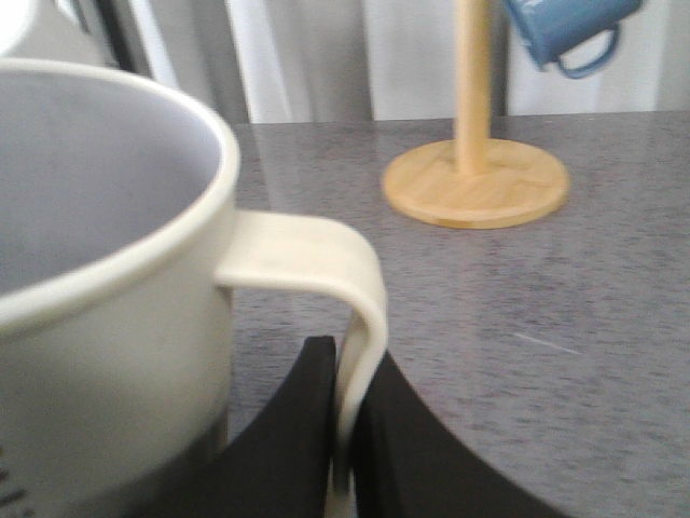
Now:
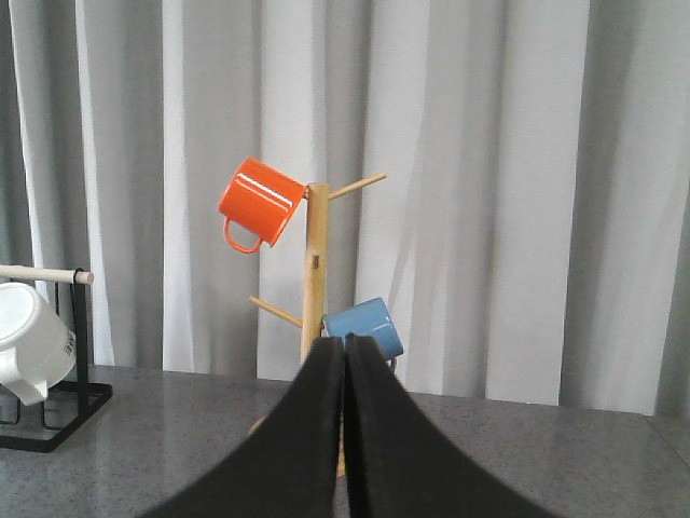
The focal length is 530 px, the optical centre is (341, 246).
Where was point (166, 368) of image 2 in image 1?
[256, 121]
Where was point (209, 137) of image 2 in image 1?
out of view
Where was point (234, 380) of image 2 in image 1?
[347, 125]
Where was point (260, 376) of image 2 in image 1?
[380, 117]
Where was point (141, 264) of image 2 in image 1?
out of view
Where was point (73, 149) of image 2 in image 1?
out of view
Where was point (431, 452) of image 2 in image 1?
on the gripper
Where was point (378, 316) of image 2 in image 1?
out of view
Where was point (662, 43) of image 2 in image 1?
out of view
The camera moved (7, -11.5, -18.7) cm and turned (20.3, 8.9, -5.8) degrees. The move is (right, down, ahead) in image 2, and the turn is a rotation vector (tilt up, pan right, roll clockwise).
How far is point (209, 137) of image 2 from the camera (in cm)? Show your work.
Same point in image 1: out of view, so can't triangulate
Depth by eye ≈ 67.9 cm
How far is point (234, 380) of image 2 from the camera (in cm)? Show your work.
Same point in image 1: (347, 125)
Lens distortion: small
With the camera's turn undone = (347, 125) rotated by (-20.3, -8.9, 5.8) degrees = (267, 312)
Disparity in y = 312 - 380 = -68 px
Pixels from centre = 312 - 246 = 66 px
Depth = (focal length × move down - pixels from centre × move ahead) / disparity = (530 × (-11.5) - 66 × (-18.7)) / (-68) = (-6095 - (-1234.2)) / (-68) = -4860.8 / (-68) = 71.5 cm
